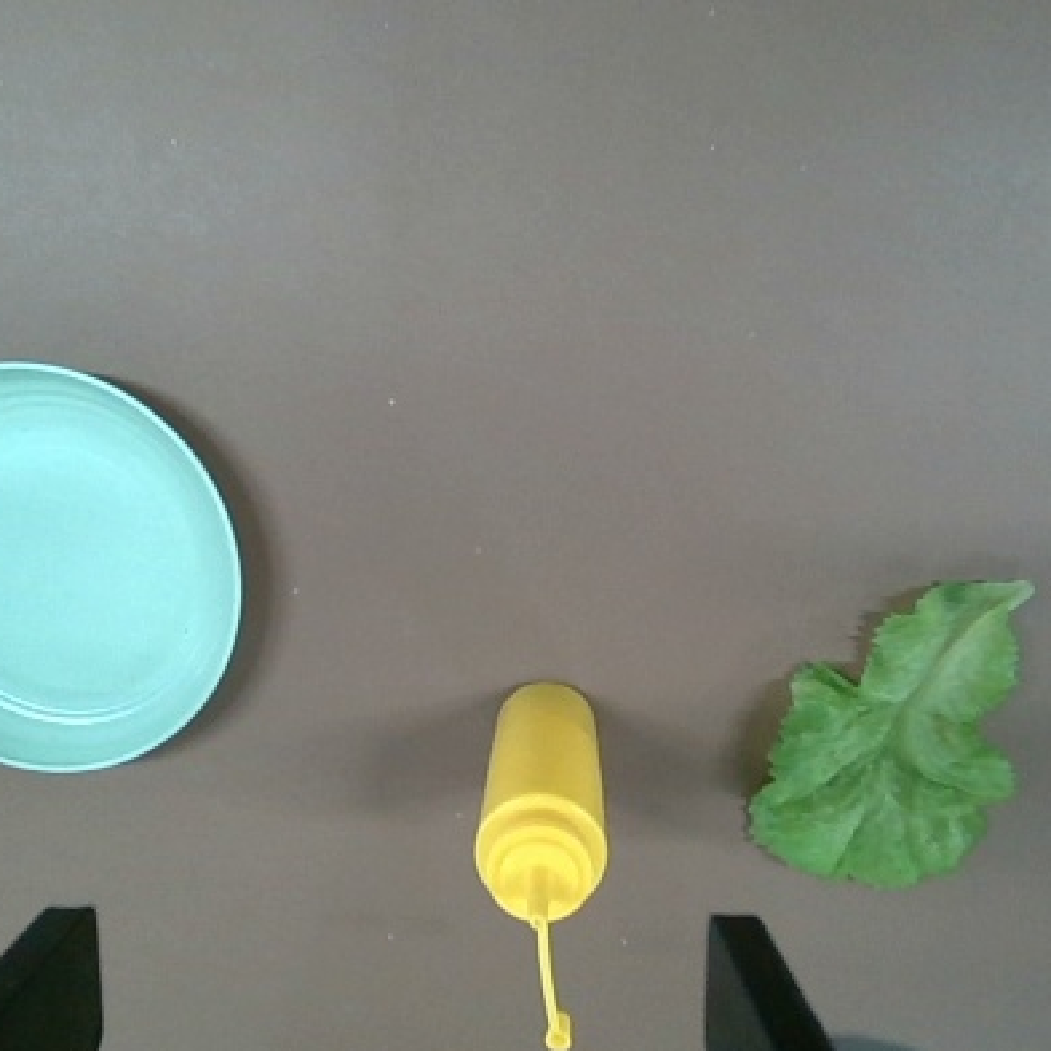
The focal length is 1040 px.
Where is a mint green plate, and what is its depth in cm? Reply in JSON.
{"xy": [36, 541], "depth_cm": 50.2}
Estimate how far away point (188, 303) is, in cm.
47.6
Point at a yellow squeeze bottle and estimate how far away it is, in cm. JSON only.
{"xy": [541, 851], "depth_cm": 31.2}
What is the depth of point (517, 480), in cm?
48.1
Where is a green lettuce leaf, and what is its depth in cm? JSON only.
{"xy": [886, 776], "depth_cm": 48.6}
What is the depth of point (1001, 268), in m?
0.443
